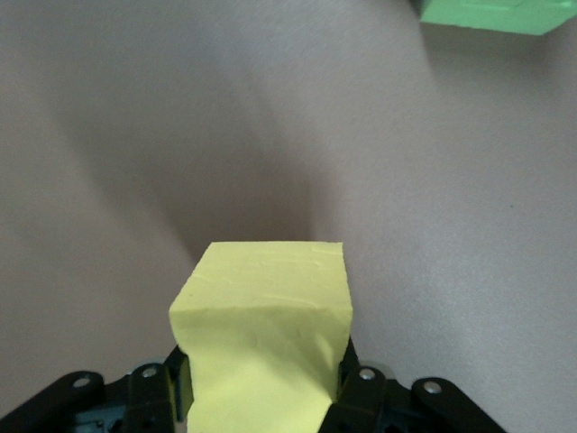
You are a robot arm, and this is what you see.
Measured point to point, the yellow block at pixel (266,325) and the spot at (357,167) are 4 inches apart.
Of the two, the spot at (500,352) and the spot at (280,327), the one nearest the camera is the spot at (280,327).
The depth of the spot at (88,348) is 10 inches.
